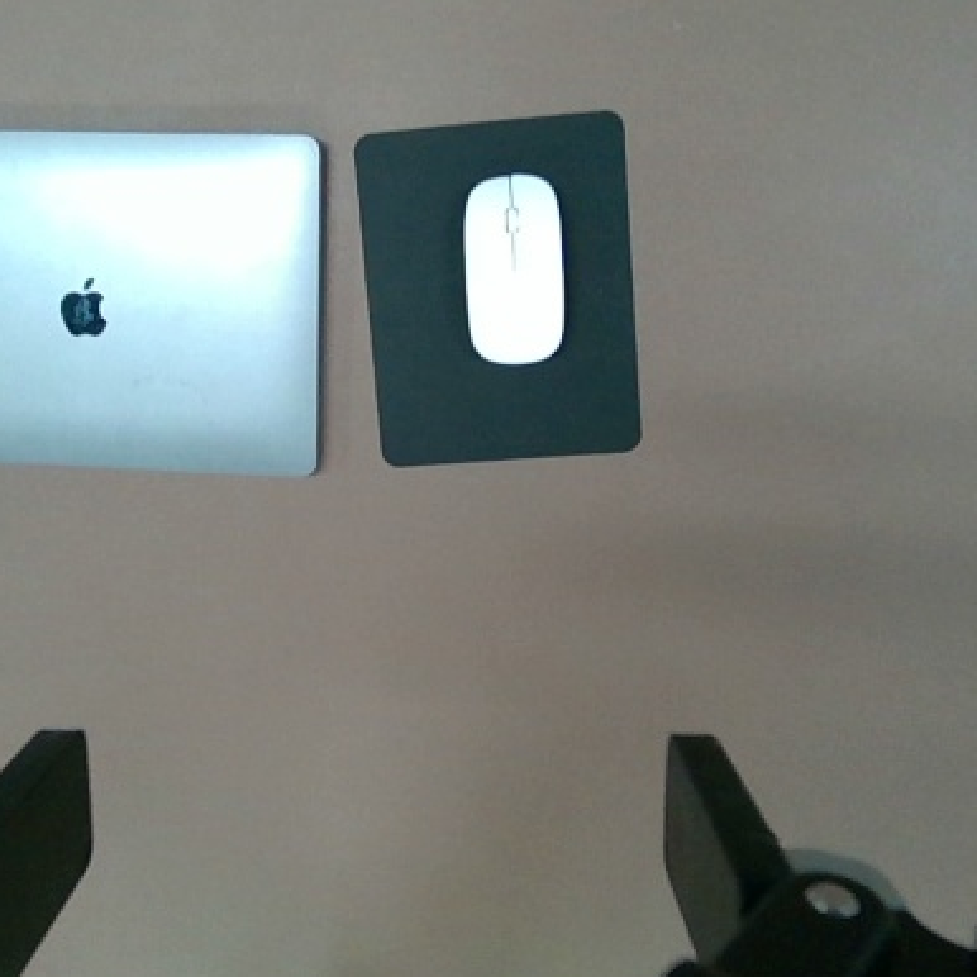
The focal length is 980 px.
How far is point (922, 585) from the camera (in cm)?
61.6
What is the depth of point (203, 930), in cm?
68.4
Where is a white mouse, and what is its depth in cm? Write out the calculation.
Pixel: (512, 211)
Edges: (510, 175), (518, 362)
Apparent size = √((518 − 510)² + (362 − 175)²) = 187 px
True size ≈ 11.1 cm
Distance = focal length × true size ÷ apparent size = 980 × 11.1 ÷ 187 = 58.2 cm
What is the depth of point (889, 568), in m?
0.616
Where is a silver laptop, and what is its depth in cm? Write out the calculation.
Pixel: (84, 299)
Edges: (80, 464), (85, 133)
Apparent size = √((85 − 80)² + (464 − 133)²) = 331 px
True size ≈ 21.0 cm
Distance = focal length × true size ÷ apparent size = 980 × 21.0 ÷ 331 = 62.2 cm
